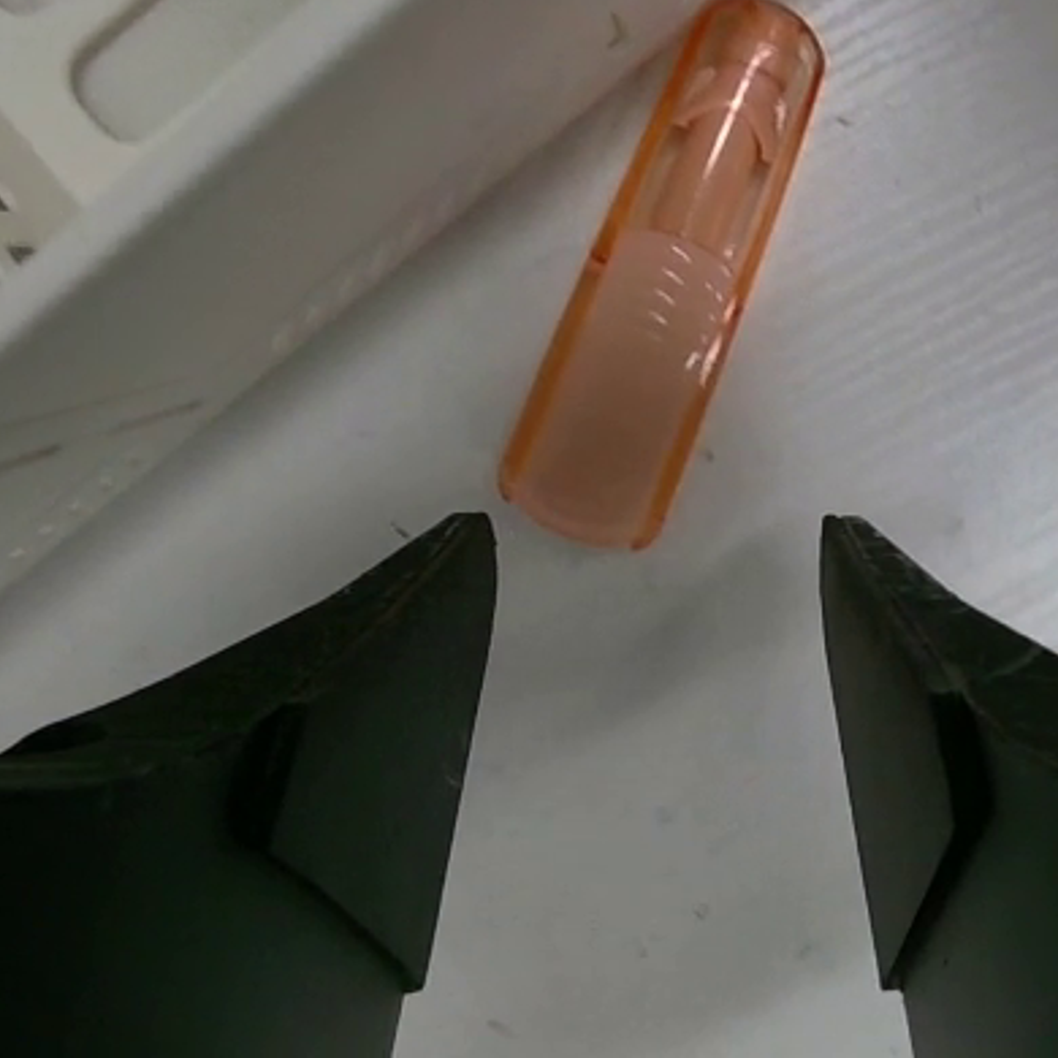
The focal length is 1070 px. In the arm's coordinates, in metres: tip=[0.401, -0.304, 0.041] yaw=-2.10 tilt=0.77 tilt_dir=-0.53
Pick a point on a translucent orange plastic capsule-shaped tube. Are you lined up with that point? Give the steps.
Translucent orange plastic capsule-shaped tube: pixel (595, 459)
Where the gripper would land if lowered straight down: (652, 520)
Gap right in the image ≈ -0.009 m
Gap up in the image ≈ 0.009 m
Image right, in the arm's axes = (cos(yaw), sin(yaw)) = (cos(-2.10), sin(-2.10)) = (-0.505, -0.863)
Image up, in the arm's axes = (-sin(yaw), cos(yaw)) = (0.863, -0.505)
Move = gap right * image right + gap up * image up = -0.009 * (-0.505, -0.863) + 0.009 * (0.863, -0.505) = (0.012, 0.003) m
Target = tip + move = (0.401, -0.304) + (0.012, 0.003) = (0.413, -0.301) m
Distance to move = sqrt(0.012^2 + 0.003^2) = 0.012 m
Lined up (within 0.02 m)? 0.012 < 0.02, so yes
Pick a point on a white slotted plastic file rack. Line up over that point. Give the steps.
White slotted plastic file rack: pixel (185, 33)
Where the gripper would land if lowered straight down: (652, 520)
Gap right in the image ≈ -0.071 m
Gap up in the image ≈ 0.073 m
Image right, in the arm's axes = (cos(yaw), sin(yaw)) = (cos(-2.10), sin(-2.10)) = (-0.505, -0.863)
Image up, in the arm's axes = (-sin(yaw), cos(yaw)) = (0.863, -0.505)
Move = gap right * image right + gap up * image up = -0.071 * (-0.505, -0.863) + 0.073 * (0.863, -0.505) = (0.099, 0.024) m
Target = tip + move = (0.401, -0.304) + (0.099, 0.024) = (0.500, -0.280) m
Distance to move = sqrt(0.099^2 + 0.024^2) = 0.102 m
Lined up already (within 0.02 m)? 0.102 >= 0.02, so no
